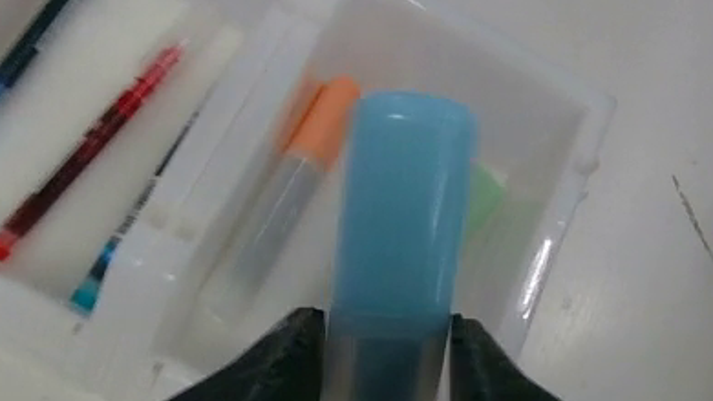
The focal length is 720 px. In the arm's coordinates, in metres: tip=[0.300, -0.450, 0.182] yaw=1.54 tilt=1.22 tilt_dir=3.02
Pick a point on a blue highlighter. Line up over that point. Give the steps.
Blue highlighter: pixel (414, 140)
Where the gripper would land: (382, 332)
Offset right in the image: about -0.001 m
Offset up in the image: about 0.029 m
Image right, in the arm's axes = (cos(yaw), sin(yaw)) = (cos(1.54), sin(1.54)) = (0.031, 1.000)
Image up, in the arm's axes = (-sin(yaw), cos(yaw)) = (-1.000, 0.031)
Move = offset right * image right + offset up * image up = -0.001 * (0.031, 1.000) + 0.029 * (-1.000, 0.031) = (-0.029, 0.000) m
Target = tip + move = (0.300, -0.450) + (-0.029, 0.000) = (0.271, -0.450) m
Distance to move = sqrt((-0.029)^2 + 0.000^2) = 0.029 m
Lined up before the move (within 0.02 m)? 0.029 >= 0.02, so no
